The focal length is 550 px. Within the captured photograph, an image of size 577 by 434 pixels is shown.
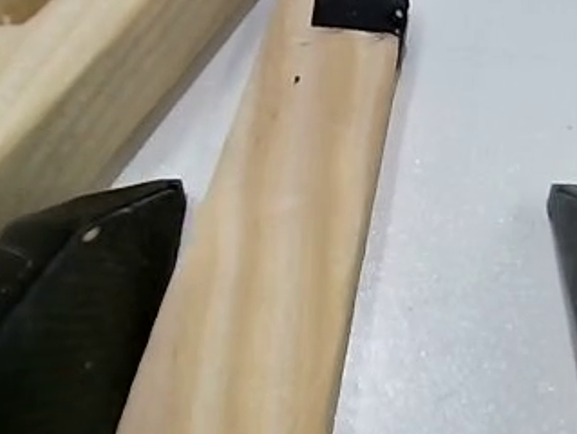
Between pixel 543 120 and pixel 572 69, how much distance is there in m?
0.014

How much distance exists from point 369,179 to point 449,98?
2.9 centimetres

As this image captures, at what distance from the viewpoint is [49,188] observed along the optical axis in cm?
9.5

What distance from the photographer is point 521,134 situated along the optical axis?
0.332ft

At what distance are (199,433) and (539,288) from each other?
0.190ft

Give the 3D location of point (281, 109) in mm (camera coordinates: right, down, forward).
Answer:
(-1, -19, 95)

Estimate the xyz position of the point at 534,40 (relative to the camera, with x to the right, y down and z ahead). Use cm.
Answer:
(5.2, -3.7, 10.8)

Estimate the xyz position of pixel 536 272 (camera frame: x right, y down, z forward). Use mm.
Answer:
(43, 10, 92)

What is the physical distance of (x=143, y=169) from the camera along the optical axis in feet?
0.359

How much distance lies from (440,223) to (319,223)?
25 mm

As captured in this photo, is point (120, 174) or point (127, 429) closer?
point (127, 429)

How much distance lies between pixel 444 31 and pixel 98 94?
0.226 feet

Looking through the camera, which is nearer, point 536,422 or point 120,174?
point 536,422

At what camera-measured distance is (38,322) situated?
0.068 m

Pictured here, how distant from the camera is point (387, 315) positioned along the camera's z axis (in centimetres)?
9.4

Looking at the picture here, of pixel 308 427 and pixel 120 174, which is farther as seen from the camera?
pixel 120 174

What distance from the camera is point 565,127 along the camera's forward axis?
3.94 inches

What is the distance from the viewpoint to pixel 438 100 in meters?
0.106

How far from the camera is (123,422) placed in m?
0.083

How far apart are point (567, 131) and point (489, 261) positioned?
31 mm

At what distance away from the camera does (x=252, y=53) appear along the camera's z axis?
117 millimetres
